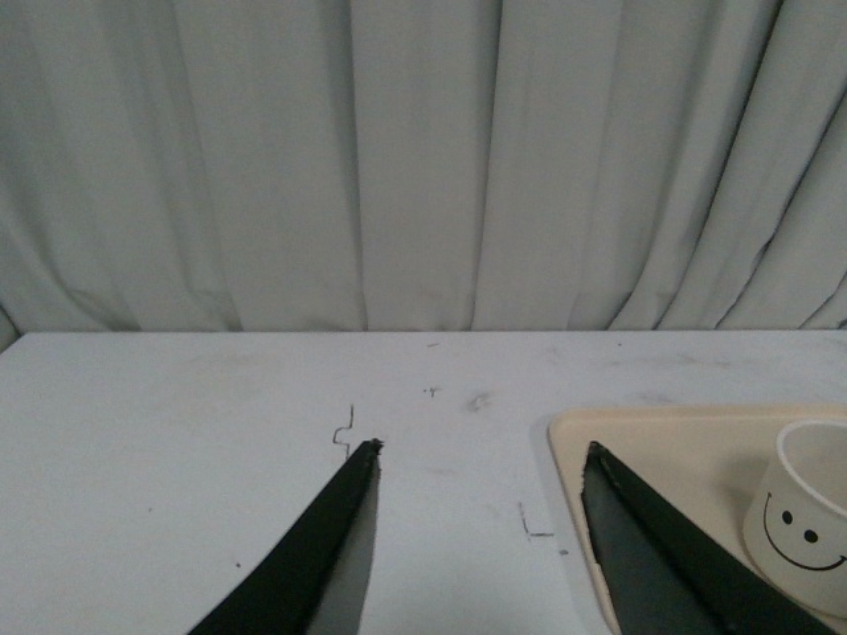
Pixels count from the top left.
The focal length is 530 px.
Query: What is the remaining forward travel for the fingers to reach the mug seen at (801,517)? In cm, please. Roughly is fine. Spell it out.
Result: thirteen centimetres
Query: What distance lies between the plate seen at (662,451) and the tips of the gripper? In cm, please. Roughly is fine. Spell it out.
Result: forty-one centimetres
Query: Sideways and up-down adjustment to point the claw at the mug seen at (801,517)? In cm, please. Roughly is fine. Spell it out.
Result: twenty-two centimetres to the right, nineteen centimetres down
